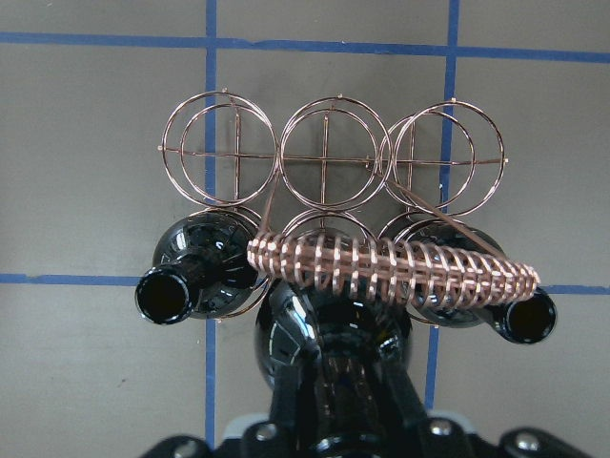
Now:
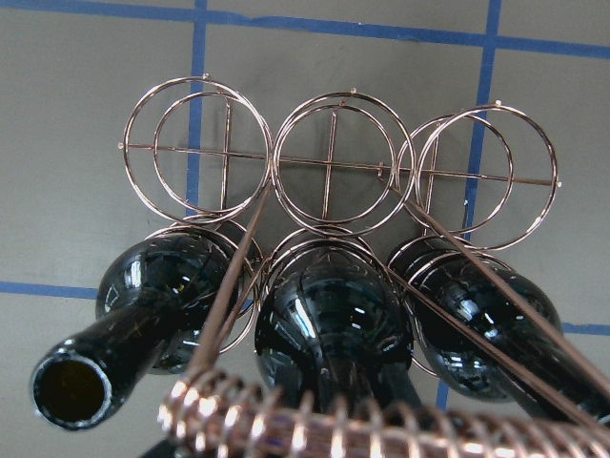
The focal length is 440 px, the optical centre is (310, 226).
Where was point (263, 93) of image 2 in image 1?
[266, 103]
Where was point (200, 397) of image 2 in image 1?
[267, 243]
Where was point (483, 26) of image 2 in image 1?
[445, 39]
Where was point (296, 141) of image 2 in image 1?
[296, 142]
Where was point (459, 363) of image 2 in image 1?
[435, 299]
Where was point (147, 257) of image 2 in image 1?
[187, 229]
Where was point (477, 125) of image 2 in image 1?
[445, 121]
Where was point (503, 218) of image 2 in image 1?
[473, 197]
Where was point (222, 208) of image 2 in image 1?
[237, 199]
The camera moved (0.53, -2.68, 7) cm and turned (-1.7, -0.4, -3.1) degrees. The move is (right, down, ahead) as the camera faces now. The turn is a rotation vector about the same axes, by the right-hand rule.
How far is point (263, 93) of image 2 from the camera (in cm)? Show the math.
In image 1: (266, 103)
Lens distortion: small
Without the rotation = (266, 103) rotated by (1.7, 0.4, 3.1) degrees = (276, 87)
Shift in x = 276 - 263 = 13 px
Pixels from centre = 276 - 310 = -34 px
Depth = (focal length × move right - pixels from centre × move ahead) / shift = (440 × 0.53 - (-34) × 7) / 13 = (233.2 - (-238)) / 13 = 471.2 / 13 = 36.2 cm
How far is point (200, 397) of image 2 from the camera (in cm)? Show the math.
In image 1: (267, 243)
Lens distortion: small
Without the rotation = (267, 243) rotated by (1.7, 0.4, 3.1) degrees = (270, 228)
Shift in y = 228 - 397 = -169 px
Pixels from centre = 228 - 226 = 2 px
Depth = (focal length × move down - pixels from centre × move ahead) / shift = (440 × (-2.68) - 2 × 7) / (-169) = (-1179.2 - 14) / (-169) = -1193.2 / (-169) = 7.1 cm
